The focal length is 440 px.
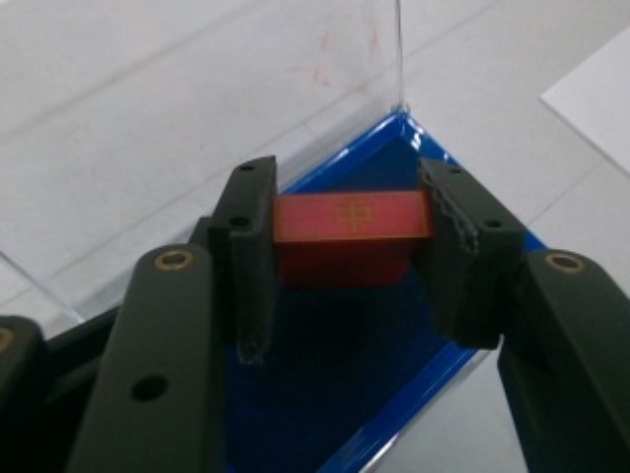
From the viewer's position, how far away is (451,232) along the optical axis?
9.0 centimetres

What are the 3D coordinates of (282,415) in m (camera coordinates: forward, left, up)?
(0.128, 0.009, -0.053)

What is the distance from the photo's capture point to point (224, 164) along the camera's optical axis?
17.4 cm

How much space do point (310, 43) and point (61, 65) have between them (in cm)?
10.9

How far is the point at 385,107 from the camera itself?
7.45 inches

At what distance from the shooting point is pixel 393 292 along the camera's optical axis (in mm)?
144

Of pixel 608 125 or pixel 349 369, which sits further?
pixel 608 125

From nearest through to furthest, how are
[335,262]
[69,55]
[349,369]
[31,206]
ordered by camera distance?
[335,262] < [349,369] < [31,206] < [69,55]

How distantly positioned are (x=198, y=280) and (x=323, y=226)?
3.6 cm

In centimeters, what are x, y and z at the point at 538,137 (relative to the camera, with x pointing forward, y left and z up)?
(18.8, -9.7, 4.3)

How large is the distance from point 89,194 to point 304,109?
92 mm

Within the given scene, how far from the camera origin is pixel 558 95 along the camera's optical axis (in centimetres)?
19.8

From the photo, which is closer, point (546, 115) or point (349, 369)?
point (349, 369)

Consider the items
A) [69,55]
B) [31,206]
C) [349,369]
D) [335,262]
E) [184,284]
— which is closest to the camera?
[184,284]

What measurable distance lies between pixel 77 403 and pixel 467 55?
0.207 meters

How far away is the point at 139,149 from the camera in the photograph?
17.3cm

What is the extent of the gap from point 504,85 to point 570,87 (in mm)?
32

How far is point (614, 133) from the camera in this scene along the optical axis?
0.630ft

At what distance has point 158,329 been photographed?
2.42 inches

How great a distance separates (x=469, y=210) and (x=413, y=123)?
89 mm

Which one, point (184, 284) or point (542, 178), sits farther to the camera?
point (542, 178)

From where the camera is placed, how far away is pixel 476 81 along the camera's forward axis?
198 mm

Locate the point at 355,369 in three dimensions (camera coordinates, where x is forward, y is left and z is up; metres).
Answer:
(0.134, -0.012, -0.041)
